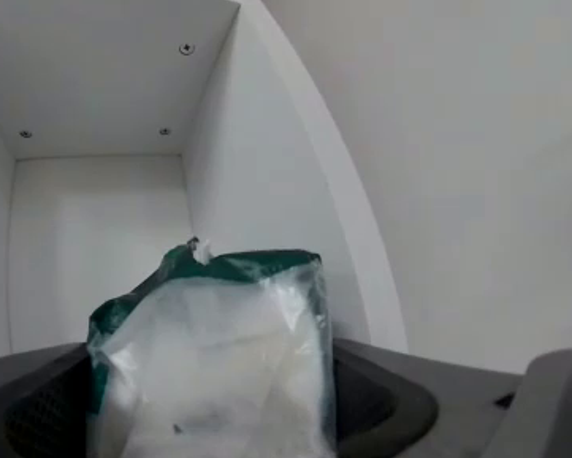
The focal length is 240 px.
- the shelf at (95, 53) z distance from camera: 0.139 m.
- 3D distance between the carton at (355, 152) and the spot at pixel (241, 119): Can't see any carton.
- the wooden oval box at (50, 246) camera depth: Not in view.
